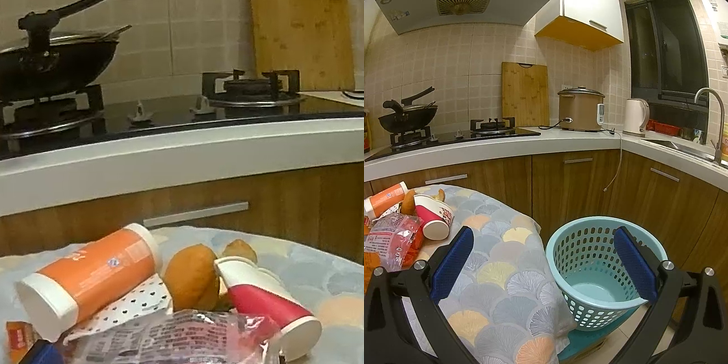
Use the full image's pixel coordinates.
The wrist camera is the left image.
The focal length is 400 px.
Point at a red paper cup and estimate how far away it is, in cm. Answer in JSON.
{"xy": [274, 311], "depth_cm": 27.6}
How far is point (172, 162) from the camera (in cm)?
48.2
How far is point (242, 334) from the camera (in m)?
0.243
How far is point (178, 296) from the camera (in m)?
0.297
